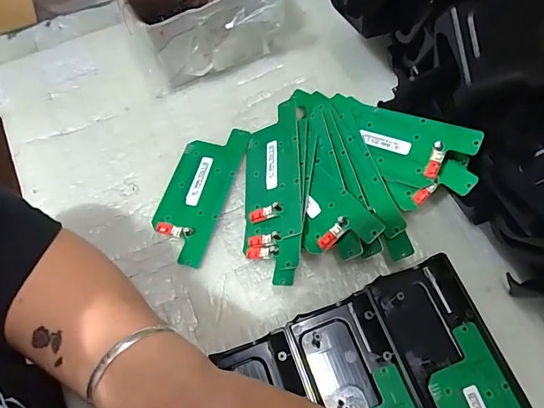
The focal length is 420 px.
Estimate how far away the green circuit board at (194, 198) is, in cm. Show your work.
Opposite edges: (234, 129), (179, 264)
Physical size ≈ 12.9 cm
Size in the image = √((234 − 179)² + (264 − 129)²) = 146 px
Distance from the camera = focal length × physical size ÷ size in the image = 420 × 12.9 ÷ 146 = 37.1 cm
